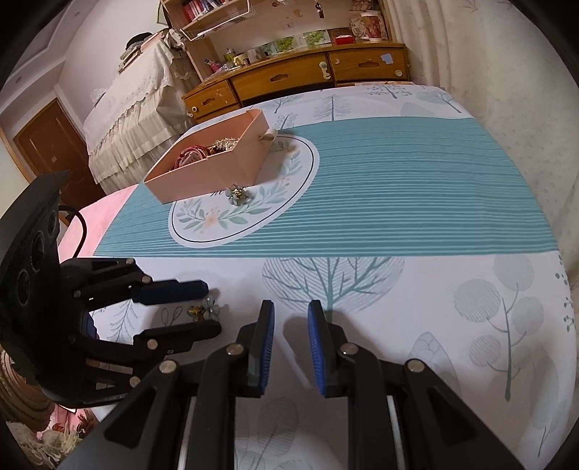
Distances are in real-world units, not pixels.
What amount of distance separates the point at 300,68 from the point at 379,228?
3.239ft

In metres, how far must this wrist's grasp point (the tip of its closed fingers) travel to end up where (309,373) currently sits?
0.04

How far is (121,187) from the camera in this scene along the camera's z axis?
61.18 inches

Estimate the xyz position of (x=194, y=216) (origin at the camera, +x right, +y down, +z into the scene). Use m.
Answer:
(-0.110, -0.038, 0.237)

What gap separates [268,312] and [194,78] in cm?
160.4

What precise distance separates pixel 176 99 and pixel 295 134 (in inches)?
50.06

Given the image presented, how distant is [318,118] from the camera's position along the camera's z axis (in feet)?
0.97

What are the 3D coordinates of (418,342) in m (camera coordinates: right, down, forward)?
(0.072, 0.053, 0.102)

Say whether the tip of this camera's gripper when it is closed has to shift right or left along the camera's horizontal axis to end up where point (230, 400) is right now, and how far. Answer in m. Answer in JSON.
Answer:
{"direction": "left", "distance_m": 0.020}

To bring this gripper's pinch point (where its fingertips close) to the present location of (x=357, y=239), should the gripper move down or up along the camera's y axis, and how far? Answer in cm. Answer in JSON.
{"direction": "up", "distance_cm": 4.4}

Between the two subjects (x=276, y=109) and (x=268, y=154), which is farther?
(x=276, y=109)

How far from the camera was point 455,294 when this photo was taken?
108 millimetres

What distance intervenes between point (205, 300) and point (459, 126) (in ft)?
1.18

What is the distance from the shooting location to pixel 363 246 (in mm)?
149

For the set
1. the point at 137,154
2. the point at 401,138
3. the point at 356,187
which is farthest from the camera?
the point at 137,154

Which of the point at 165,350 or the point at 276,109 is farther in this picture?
the point at 276,109

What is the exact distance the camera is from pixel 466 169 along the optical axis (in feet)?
0.52

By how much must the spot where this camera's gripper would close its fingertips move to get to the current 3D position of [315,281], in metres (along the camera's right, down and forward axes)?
(0.015, -0.015, 0.016)

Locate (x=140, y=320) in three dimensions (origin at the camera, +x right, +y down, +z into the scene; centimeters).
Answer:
(-14.8, 7.1, 17.5)

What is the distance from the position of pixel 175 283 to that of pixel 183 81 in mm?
1493

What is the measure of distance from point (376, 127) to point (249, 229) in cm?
20.5

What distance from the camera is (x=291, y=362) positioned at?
0.12 metres

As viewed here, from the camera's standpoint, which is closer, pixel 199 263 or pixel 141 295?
pixel 141 295

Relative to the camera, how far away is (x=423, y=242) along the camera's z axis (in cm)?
13.5

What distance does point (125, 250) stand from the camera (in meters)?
0.26

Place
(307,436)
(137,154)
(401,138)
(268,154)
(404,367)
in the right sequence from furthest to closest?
(137,154)
(268,154)
(401,138)
(307,436)
(404,367)

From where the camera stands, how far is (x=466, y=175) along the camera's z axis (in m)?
0.15
